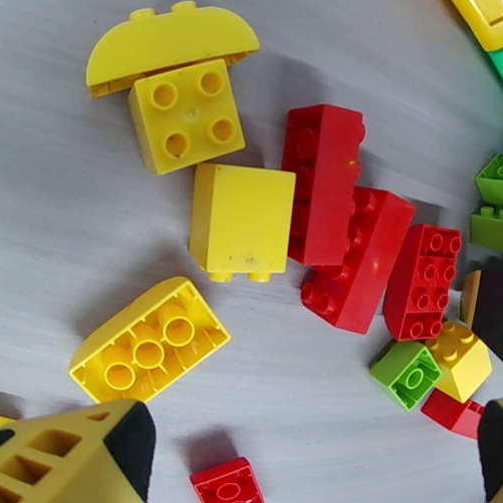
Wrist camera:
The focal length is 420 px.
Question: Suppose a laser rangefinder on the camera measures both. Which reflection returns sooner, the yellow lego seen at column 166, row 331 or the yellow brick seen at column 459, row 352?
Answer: the yellow lego

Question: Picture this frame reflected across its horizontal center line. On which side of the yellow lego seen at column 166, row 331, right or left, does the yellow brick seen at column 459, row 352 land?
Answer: right

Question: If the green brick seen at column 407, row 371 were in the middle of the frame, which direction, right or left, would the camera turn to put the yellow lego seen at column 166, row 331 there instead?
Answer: left

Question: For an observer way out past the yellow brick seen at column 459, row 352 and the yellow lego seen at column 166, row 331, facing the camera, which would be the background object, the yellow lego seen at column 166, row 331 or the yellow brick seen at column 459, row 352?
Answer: the yellow lego

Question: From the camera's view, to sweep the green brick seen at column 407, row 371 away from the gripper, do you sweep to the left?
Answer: no

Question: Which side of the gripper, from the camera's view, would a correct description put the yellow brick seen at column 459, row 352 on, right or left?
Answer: right

